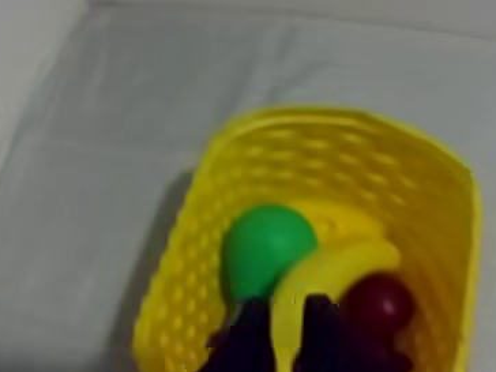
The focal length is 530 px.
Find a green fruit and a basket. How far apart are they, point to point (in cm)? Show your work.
Green fruit: pixel (267, 251), depth ≈ 37.9 cm
Basket: pixel (438, 225), depth ≈ 38.2 cm
Difference in the image plane ≈ 12.9 cm
Depth difference = 38.2 - 37.9 = 0.3 cm
Total distance = √(difference in the image plane² + depth difference²) = √(12.9² + 0.3²) = 12.9 cm
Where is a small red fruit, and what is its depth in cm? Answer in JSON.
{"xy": [380, 303], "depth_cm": 36.3}
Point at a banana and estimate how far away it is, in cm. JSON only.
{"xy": [331, 274], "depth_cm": 35.8}
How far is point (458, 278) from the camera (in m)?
0.337
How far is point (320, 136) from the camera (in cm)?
40.0
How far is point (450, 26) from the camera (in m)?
0.579
